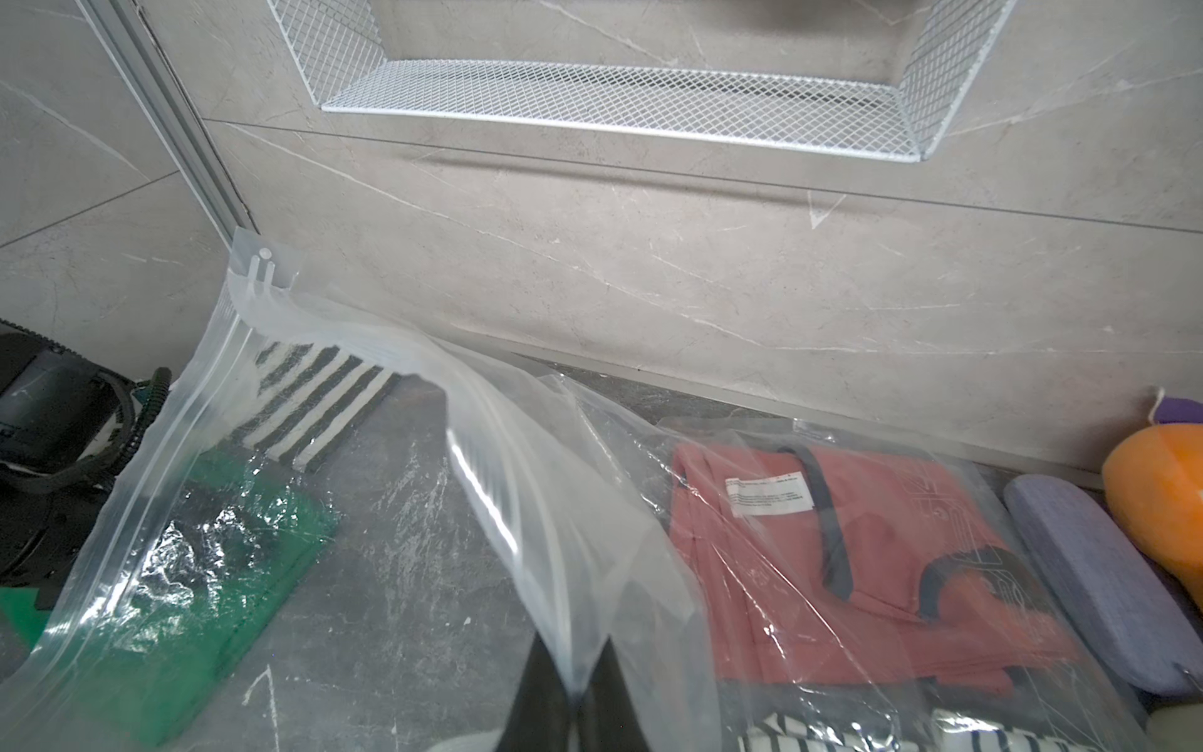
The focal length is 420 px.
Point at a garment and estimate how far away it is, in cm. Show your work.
Pixel: (787, 633)
Edge pixels: (869, 681), (878, 455)
Span in pixels = √((878 − 869)² + (681 − 455)²) = 226 px
True span ≈ 19.3 cm
Distance from the camera = focal length × true span ÷ span in pixels = 420 × 19.3 ÷ 226 = 35.9 cm
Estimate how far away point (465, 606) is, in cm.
35.2
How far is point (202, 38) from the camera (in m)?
0.455
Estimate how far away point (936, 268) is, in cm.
36.5
